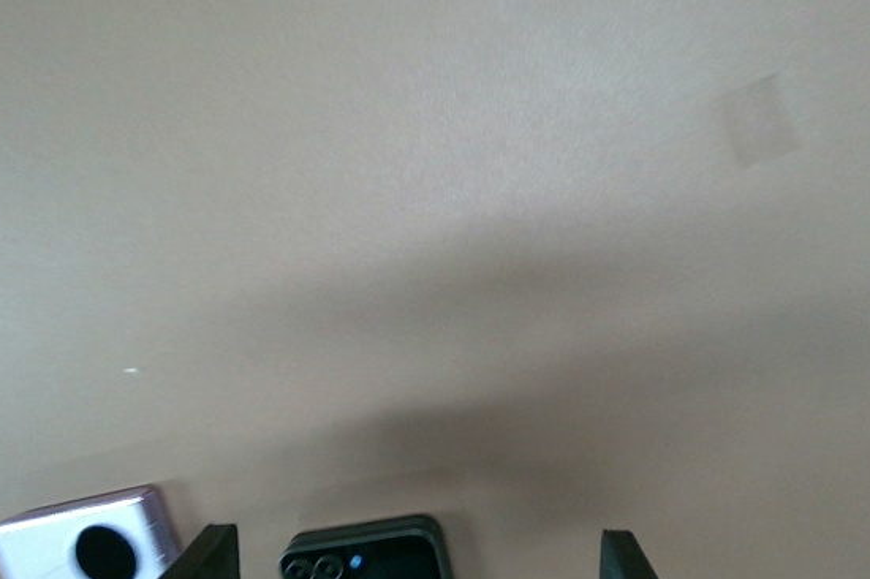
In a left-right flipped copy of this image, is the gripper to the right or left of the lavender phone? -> Left.
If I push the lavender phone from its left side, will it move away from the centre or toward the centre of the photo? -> Toward the centre.
